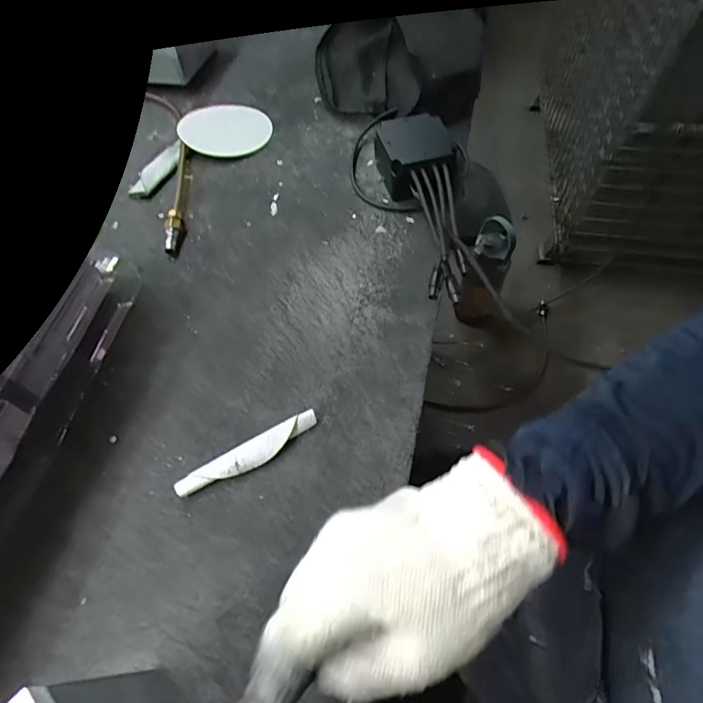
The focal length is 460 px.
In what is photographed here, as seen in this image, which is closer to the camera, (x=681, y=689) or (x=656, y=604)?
(x=681, y=689)

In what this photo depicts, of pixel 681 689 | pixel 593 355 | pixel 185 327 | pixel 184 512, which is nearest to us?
pixel 681 689

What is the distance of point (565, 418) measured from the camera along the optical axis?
26.1 centimetres

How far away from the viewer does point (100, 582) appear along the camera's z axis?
327 millimetres

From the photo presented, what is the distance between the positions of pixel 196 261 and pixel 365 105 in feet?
1.03

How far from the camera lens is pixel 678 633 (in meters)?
0.24

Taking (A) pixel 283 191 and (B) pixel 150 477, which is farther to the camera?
(A) pixel 283 191

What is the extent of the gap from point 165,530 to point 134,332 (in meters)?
0.19

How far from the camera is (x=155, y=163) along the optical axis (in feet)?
1.84

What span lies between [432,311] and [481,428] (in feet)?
2.95

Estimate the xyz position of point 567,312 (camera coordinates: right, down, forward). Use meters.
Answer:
(0.706, -0.128, 1.494)

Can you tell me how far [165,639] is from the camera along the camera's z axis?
0.31 metres

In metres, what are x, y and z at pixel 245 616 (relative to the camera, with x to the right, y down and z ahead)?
(-0.073, 0.181, 0.313)

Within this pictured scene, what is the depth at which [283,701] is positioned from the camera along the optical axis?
216 millimetres

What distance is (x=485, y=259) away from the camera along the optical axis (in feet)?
4.11

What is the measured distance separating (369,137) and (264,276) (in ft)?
0.84

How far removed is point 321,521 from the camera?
34.0cm

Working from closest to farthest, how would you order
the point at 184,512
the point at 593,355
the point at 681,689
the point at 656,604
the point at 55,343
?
the point at 681,689 < the point at 656,604 < the point at 184,512 < the point at 55,343 < the point at 593,355

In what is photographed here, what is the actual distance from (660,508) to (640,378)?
8.2 cm

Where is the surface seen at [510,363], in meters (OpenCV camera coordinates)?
(0.488, 0.037, 1.404)

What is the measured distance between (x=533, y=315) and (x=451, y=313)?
287 mm

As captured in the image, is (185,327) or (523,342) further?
(523,342)

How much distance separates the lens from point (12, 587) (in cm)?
32.6
